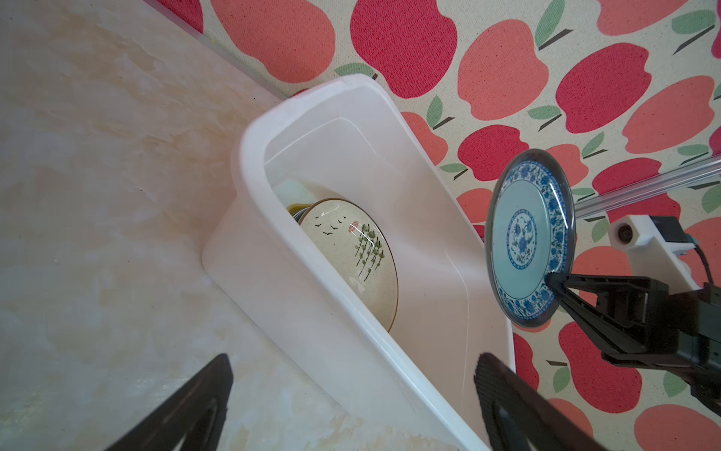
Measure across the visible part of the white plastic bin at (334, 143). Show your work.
Actual span ~ 27.7 cm
Edge pixels: (277, 344), (467, 221)
Span in pixels = sqrt((467 - 277)**2 + (344 - 221)**2) = 226 px
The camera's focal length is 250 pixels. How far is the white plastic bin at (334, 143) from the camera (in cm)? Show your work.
Depth = focal length * actual span / span in pixels = 250 * 27.7 / 226 = 30.6 cm
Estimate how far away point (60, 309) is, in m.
0.19
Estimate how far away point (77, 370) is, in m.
0.18
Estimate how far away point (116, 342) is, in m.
0.20
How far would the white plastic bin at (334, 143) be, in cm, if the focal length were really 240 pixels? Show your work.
Depth = focal length * actual span / span in pixels = 240 * 27.7 / 226 = 29.4 cm
